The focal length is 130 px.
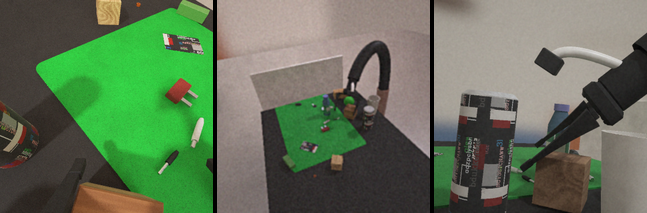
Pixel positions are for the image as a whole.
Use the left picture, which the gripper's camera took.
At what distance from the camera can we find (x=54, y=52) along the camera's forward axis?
245 mm

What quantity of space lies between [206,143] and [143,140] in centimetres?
9.1

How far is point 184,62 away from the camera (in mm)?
246

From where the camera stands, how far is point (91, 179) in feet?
0.502

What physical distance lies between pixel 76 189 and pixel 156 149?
0.343 feet

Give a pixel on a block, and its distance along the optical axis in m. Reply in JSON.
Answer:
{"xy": [108, 11], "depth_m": 0.271}

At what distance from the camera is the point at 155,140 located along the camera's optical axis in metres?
0.173

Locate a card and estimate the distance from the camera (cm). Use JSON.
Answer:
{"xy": [182, 43], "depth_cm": 27.3}

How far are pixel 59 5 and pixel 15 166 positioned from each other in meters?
0.339

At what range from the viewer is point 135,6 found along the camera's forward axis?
341mm

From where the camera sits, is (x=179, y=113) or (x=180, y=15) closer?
(x=179, y=113)

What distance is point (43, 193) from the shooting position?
0.147m

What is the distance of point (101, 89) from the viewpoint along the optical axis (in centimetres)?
20.9

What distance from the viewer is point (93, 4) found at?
0.331 m

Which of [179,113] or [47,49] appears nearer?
[179,113]

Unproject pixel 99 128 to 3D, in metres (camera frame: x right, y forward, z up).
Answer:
(-0.009, 0.178, -0.030)

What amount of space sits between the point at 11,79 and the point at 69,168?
15.9 centimetres

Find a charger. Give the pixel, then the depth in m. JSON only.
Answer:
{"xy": [180, 92], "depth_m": 0.193}

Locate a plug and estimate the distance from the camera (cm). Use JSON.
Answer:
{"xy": [197, 132], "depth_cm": 17.0}

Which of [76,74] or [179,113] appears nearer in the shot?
[179,113]

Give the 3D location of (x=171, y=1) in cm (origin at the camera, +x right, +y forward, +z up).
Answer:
(18.9, 36.8, 30.5)
